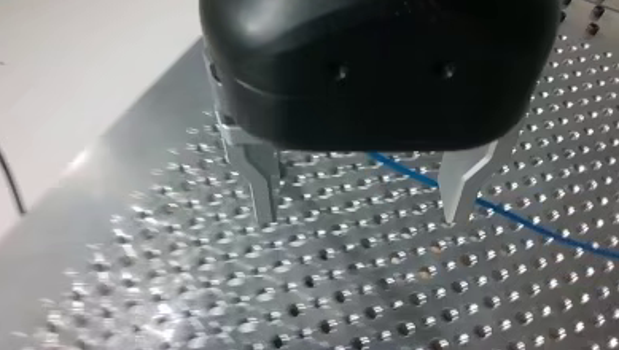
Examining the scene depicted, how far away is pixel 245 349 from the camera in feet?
0.86

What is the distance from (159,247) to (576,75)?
0.35m

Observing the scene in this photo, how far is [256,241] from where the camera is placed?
29.9 cm

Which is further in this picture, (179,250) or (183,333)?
(179,250)

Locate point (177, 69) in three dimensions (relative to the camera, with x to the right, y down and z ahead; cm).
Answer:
(-10.0, -8.0, 37.3)

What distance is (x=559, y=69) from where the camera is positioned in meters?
0.40

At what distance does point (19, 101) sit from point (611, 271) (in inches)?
16.37

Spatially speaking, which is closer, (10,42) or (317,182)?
(317,182)

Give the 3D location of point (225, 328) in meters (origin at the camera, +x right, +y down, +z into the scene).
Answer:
(-0.047, 0.086, 0.269)

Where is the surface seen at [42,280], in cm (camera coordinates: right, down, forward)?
(-15.2, 6.0, 27.9)

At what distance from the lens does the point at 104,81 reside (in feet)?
1.21

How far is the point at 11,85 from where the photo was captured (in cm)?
36.0

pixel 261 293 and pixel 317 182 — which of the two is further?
pixel 317 182

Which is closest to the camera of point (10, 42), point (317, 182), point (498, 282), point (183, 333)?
point (183, 333)

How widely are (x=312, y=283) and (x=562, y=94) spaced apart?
0.26 m

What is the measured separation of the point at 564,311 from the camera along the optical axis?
0.28 m

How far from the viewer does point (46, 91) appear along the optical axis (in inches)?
14.14

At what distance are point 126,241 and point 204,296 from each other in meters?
0.06

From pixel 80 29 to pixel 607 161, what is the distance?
0.42 meters

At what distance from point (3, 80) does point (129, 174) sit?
133 millimetres

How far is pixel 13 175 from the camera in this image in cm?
31.8

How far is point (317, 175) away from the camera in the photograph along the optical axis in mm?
328

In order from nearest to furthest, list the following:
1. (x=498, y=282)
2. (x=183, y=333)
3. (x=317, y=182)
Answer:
(x=183, y=333) → (x=498, y=282) → (x=317, y=182)
